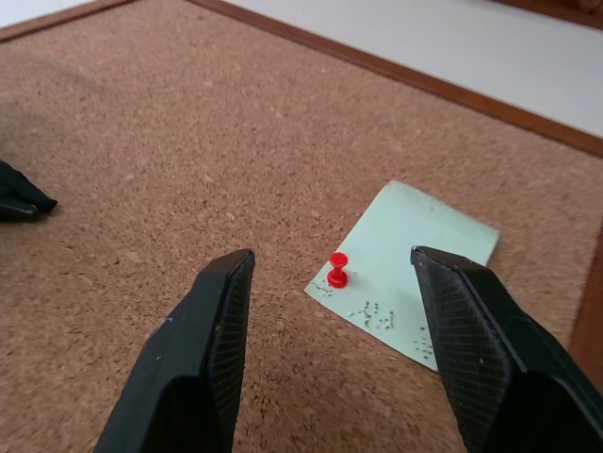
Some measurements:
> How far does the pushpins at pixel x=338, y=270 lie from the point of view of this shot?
Approximately 0.134 m.
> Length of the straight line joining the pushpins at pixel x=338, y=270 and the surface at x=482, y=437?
Approximately 0.073 m.
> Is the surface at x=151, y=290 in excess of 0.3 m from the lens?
No.
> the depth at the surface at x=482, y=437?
Approximately 0.068 m.
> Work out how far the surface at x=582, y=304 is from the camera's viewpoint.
Approximately 0.134 m.
